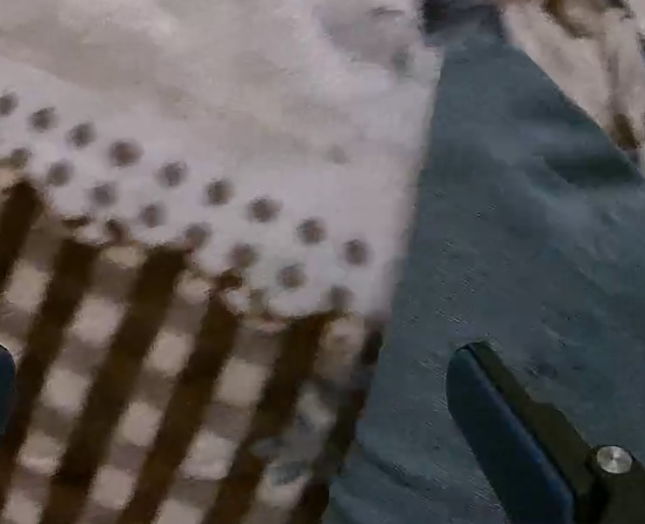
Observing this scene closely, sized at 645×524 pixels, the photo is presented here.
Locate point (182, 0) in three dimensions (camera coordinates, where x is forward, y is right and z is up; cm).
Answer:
(26.7, -7.6, 14.7)

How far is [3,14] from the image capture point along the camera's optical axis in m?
0.24

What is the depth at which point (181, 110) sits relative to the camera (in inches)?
10.18

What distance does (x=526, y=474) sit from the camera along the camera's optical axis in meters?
0.09

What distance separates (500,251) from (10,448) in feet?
0.88

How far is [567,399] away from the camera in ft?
0.86

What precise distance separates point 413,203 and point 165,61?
0.497ft

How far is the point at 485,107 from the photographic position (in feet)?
0.93

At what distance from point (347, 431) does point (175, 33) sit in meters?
0.23

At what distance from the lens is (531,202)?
276mm

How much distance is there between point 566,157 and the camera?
0.28 m

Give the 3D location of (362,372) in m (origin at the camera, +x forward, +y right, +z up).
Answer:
(0.258, 0.020, -0.054)

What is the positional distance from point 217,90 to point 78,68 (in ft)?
0.25

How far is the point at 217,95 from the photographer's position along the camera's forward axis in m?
0.26

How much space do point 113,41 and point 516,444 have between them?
269mm

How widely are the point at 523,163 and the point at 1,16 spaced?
1.015 feet

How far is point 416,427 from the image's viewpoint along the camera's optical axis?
0.25 m

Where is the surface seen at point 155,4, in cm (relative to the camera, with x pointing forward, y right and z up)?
(26.4, -9.1, 14.4)
